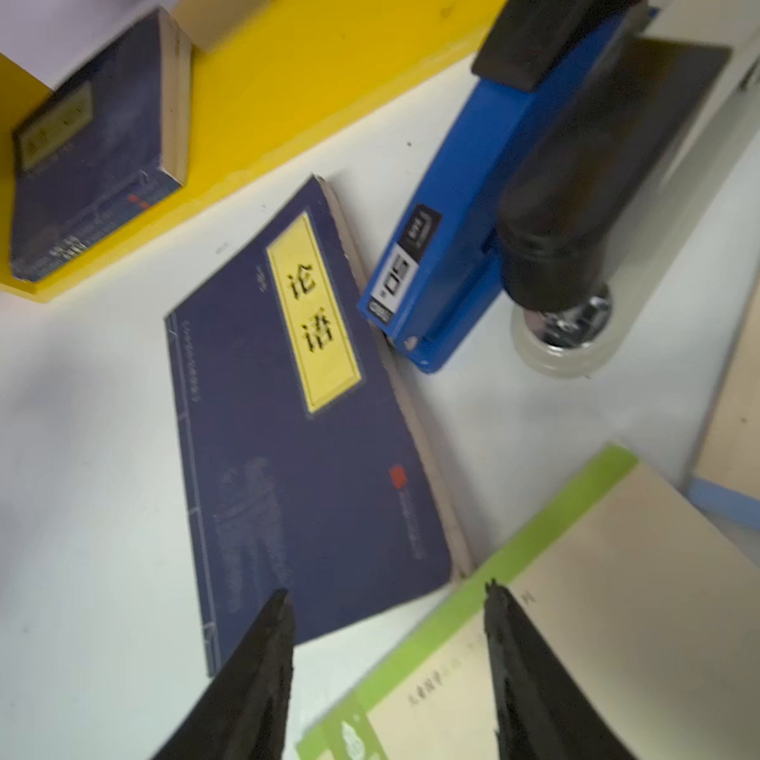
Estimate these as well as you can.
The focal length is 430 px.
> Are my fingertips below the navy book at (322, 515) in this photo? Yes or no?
Yes
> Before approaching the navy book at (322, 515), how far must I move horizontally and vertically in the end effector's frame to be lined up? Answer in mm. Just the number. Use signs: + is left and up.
(26, -36)
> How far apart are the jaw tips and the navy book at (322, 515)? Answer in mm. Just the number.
80
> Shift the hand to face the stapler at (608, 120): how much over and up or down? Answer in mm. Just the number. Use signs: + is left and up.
(-51, 93)
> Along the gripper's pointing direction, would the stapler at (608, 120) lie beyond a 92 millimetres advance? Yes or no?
No
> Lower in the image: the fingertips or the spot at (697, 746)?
The spot at (697, 746)
